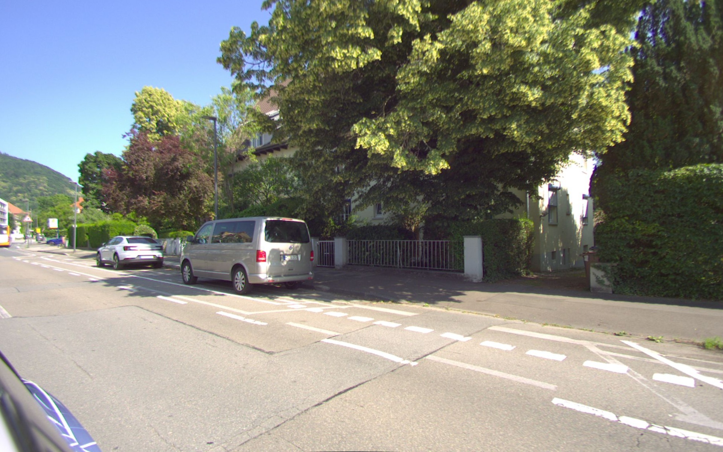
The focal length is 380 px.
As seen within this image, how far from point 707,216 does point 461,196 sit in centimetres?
509

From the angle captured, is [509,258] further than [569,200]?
No

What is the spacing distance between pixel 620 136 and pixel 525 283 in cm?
492

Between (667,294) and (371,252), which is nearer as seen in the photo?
(667,294)

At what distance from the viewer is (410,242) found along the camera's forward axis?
40.1 feet

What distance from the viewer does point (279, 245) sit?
9340mm

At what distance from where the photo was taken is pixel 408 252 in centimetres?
1359

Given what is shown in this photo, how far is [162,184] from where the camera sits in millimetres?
24684

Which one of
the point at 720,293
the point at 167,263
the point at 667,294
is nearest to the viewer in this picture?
the point at 720,293

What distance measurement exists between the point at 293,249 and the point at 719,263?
1006cm

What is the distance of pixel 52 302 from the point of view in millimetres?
8800

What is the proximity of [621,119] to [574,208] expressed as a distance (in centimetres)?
1404

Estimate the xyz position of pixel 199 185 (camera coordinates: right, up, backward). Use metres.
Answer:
(-10.53, 2.56, -25.22)

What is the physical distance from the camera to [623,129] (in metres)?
7.33

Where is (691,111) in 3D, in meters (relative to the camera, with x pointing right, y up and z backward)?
(6.60, 2.17, -7.38)

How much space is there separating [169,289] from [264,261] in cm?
366

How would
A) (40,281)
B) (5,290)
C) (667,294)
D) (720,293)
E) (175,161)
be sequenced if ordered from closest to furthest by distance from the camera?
1. (720,293)
2. (667,294)
3. (5,290)
4. (40,281)
5. (175,161)

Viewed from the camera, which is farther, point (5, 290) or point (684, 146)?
point (5, 290)

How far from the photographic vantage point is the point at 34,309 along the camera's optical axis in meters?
7.86

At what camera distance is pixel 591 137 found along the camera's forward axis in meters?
7.29

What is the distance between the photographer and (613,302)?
766 centimetres

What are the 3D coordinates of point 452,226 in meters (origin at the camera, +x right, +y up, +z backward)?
(2.90, -0.06, -11.27)

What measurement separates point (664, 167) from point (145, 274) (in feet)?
57.5
